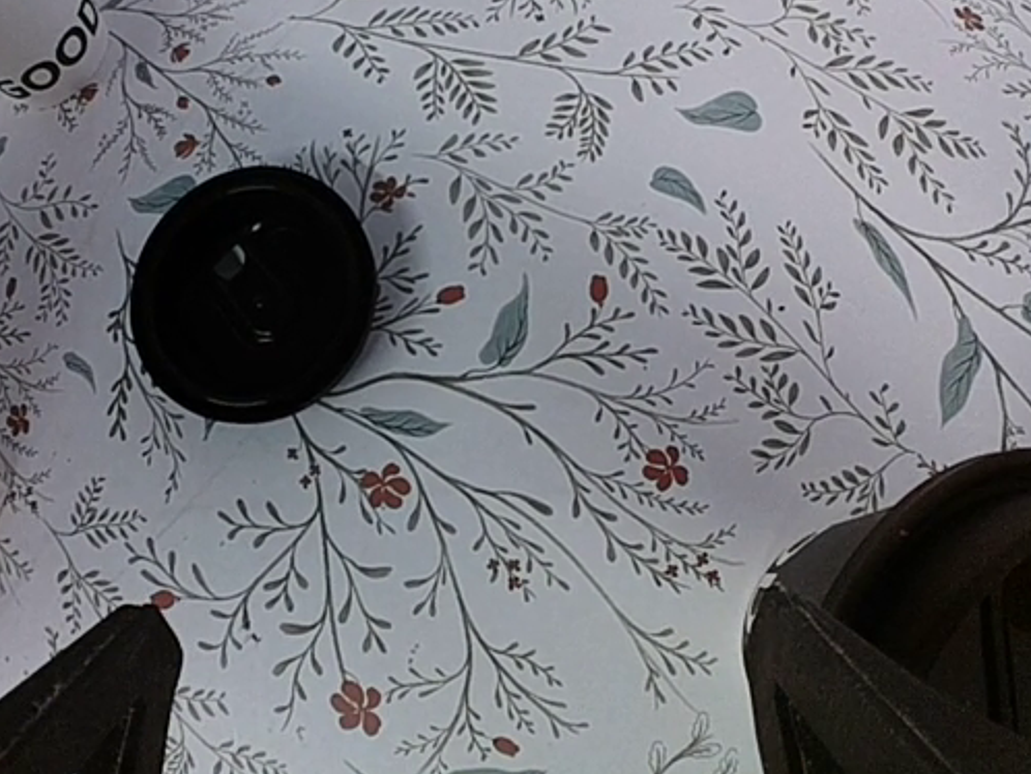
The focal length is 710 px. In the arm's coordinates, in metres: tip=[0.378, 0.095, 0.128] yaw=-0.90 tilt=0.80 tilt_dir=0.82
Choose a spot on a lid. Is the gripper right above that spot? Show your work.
Lid: pixel (253, 286)
Going straight down, the gripper lands at: (515, 586)
Offset right in the picture ≈ -0.089 m
Offset up in the picture ≈ 0.104 m
Picture right, in the arm's axes = (cos(yaw), sin(yaw)) = (cos(-0.90), sin(-0.90)) = (0.622, -0.783)
Picture up, in the arm's axes = (-sin(yaw), cos(yaw)) = (0.783, 0.622)
Move = offset right × picture right + offset up × picture up = -0.089 × (0.622, -0.783) + 0.104 × (0.783, 0.622) = (0.026, 0.134) m
New position = tip + move = (0.378, 0.095) + (0.026, 0.134) = (0.404, 0.229) m
Length of the move = √(0.026² + 0.134²) = 0.136 m
Lined up (within 0.02 m)? 0.136 ≥ 0.02, so no
